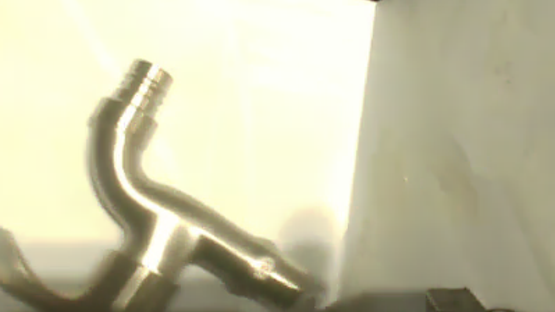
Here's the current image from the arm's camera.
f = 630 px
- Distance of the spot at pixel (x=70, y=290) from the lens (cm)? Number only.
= 22.5
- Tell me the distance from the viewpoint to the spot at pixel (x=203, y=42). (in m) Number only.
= 0.259
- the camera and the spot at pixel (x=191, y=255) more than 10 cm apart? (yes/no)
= Yes.
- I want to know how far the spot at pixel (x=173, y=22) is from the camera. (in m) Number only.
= 0.256
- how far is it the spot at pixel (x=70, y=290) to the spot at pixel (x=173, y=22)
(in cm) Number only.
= 10.8
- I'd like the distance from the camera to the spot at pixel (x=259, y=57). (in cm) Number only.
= 26.6
